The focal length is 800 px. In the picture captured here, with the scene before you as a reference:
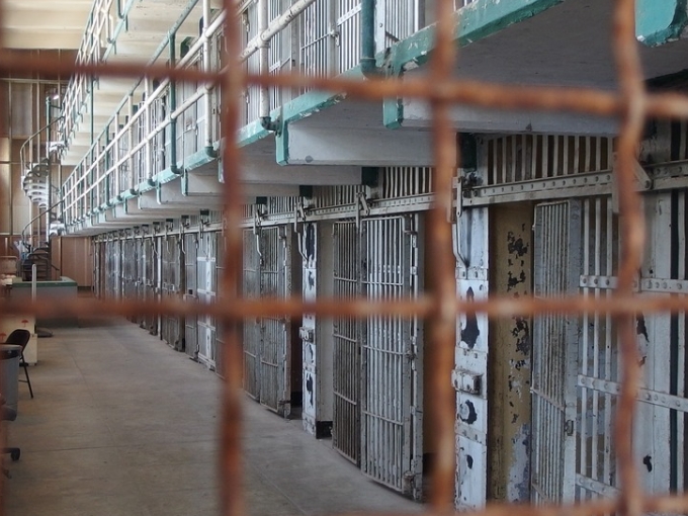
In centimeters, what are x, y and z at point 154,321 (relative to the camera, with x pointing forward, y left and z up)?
(1833, 435, -145)

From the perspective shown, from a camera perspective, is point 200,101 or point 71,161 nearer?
point 200,101

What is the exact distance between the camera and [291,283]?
9.12m

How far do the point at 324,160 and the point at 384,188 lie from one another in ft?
4.93

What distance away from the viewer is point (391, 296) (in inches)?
257

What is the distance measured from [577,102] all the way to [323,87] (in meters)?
0.36

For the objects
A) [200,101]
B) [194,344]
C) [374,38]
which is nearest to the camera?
[374,38]

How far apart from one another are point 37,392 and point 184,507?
5.68 metres

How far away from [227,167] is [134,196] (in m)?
11.6

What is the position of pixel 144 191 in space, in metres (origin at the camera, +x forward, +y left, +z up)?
(11.40, 2.85, 0.94)

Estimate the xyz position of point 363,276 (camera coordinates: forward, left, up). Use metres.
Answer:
(6.96, -0.17, -0.16)

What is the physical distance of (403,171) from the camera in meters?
6.37

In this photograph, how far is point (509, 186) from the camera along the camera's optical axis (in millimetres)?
4922

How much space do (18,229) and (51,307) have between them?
30.1 m

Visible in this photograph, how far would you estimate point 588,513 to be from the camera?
3.79ft

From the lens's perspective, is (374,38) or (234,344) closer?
(234,344)

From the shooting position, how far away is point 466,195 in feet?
17.9

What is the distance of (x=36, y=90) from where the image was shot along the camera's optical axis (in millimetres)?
28207

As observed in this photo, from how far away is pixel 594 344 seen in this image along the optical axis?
4.07m

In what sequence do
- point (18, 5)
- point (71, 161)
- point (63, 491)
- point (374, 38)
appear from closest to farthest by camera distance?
point (374, 38) < point (63, 491) < point (18, 5) < point (71, 161)

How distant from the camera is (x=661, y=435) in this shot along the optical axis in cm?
362

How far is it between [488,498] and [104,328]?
1638 centimetres

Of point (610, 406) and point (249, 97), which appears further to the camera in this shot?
point (249, 97)
